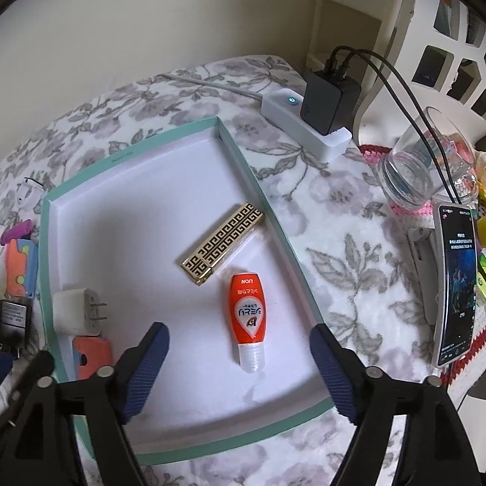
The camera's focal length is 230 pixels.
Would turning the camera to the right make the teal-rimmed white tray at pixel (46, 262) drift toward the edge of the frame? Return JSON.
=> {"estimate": "yes"}
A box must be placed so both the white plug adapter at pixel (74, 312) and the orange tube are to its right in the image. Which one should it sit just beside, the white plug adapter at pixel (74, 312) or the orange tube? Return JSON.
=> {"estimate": "the white plug adapter"}
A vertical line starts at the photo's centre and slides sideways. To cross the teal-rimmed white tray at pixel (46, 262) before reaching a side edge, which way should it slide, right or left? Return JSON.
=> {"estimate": "left"}
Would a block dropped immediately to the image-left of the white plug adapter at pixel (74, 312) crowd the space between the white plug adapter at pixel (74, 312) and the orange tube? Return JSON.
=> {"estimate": "no"}
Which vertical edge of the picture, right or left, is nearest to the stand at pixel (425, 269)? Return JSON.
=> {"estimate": "right"}
